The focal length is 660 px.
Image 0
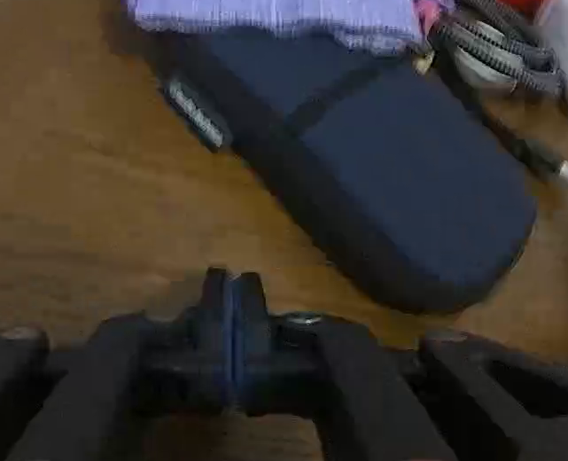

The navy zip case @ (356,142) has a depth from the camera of 0.185 m.
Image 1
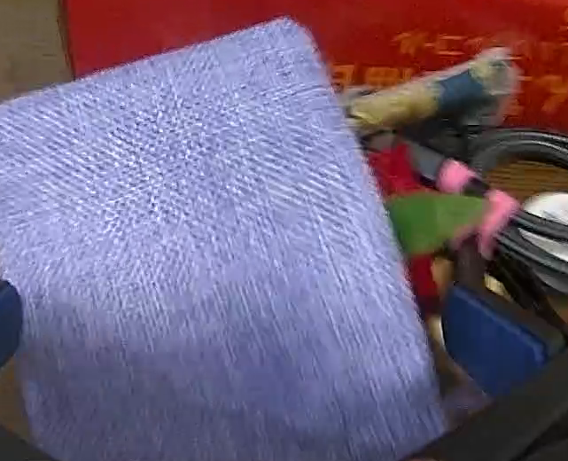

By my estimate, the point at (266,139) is 0.162 m from the camera.
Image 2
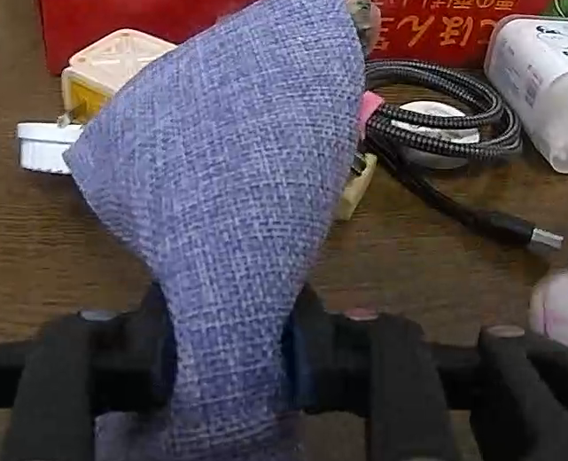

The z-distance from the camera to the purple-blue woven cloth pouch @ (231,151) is 0.119 m.
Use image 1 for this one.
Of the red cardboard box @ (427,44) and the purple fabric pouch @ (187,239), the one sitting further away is the red cardboard box.
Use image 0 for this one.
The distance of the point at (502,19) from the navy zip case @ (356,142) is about 0.175 m.
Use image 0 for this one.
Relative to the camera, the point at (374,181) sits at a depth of 0.182 m.
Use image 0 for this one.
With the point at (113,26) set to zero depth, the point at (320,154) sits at -0.042 m.
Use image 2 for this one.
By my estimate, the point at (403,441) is 0.072 m from the camera.
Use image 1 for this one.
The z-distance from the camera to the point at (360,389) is 0.143 m.
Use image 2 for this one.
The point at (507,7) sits 0.314 m from the camera.
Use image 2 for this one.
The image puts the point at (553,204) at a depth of 0.271 m.
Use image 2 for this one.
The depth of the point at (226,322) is 0.110 m.
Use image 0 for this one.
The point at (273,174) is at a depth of 0.192 m.
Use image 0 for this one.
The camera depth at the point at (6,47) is 0.200 m.
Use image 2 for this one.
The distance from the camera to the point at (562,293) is 0.184 m.
